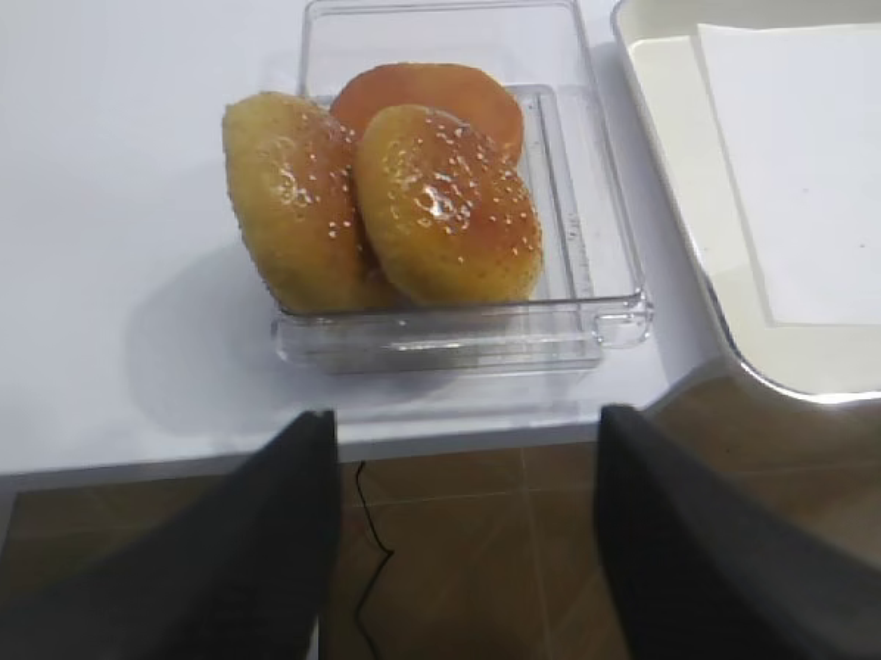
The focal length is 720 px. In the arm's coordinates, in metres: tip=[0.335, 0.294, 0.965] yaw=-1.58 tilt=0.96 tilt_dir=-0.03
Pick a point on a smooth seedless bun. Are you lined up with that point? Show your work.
Smooth seedless bun: pixel (427, 92)
Where the gripper would land if it went straight down: (450, 642)
Gap right in the picture: about -0.010 m
Gap up in the picture: about 0.247 m
Picture right, in the arm's axes = (cos(yaw), sin(yaw)) = (cos(-1.58), sin(-1.58)) = (-0.009, -1.000)
Picture up, in the arm's axes = (-sin(yaw), cos(yaw)) = (1.000, -0.009)
Move = gap right * picture right + gap up * picture up = -0.010 * (-0.009, -1.000) + 0.247 * (1.000, -0.009) = (0.247, 0.008) m
Target = tip + move = (0.335, 0.294) + (0.247, 0.008) = (0.582, 0.302) m
Length of the move = sqrt(0.247^2 + 0.008^2) = 0.247 m
Lined up (within 0.02 m)? 0.247 >= 0.02, so no
